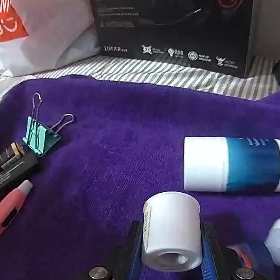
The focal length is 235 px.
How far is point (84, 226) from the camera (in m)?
0.150
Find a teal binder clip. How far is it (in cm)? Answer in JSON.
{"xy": [39, 134], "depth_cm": 18.9}
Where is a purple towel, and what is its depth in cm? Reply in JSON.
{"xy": [129, 146], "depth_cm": 19.2}
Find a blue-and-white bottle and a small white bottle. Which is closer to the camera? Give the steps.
Blue-and-white bottle: pixel (241, 164), depth ~ 13.6 cm
Small white bottle: pixel (171, 237), depth ~ 10.1 cm
Compare the depths: 10.1 < 13.6
Answer: small white bottle
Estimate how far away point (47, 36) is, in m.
0.252
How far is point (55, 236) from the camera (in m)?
0.146
